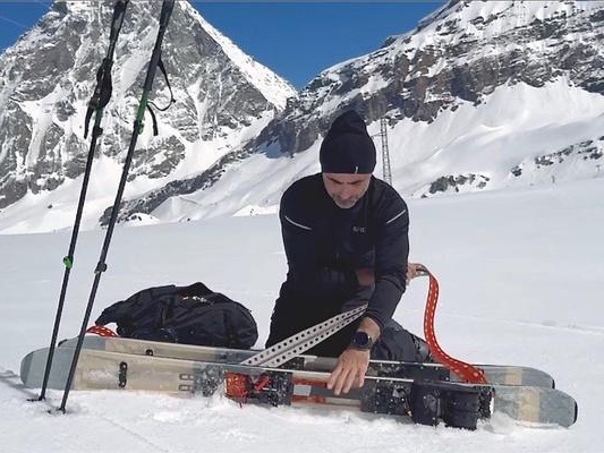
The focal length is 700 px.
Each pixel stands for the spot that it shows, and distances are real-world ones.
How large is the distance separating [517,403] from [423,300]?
5.42m

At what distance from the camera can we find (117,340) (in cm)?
439

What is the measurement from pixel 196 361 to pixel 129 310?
1.30 m

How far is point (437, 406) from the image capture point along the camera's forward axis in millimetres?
3554

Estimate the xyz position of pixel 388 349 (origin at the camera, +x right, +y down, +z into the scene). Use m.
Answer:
(0.51, 0.73, 4.19)

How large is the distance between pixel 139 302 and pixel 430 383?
2305 millimetres

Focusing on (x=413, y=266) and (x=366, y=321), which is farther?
(x=413, y=266)

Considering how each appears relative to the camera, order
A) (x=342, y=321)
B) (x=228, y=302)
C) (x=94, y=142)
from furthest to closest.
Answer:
(x=228, y=302) → (x=342, y=321) → (x=94, y=142)

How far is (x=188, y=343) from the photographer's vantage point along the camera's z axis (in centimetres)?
454

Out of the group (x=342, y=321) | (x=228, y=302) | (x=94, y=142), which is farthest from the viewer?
(x=228, y=302)

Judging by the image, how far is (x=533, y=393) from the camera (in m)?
3.59

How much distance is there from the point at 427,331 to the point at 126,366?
173 cm

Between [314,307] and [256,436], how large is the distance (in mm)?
1241

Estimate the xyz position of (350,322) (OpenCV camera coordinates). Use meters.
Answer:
(0.29, 0.56, 4.13)

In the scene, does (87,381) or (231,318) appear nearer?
(87,381)

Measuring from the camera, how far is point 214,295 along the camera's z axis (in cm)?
510

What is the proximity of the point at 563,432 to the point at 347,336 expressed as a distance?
4.35 feet

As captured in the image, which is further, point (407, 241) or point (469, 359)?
point (469, 359)

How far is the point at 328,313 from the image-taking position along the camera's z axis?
439 cm

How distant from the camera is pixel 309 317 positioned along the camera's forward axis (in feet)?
14.4

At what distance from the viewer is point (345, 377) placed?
140 inches

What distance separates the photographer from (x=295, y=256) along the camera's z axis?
436 cm

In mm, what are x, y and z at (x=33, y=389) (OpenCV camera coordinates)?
(-1447, 876, 3763)
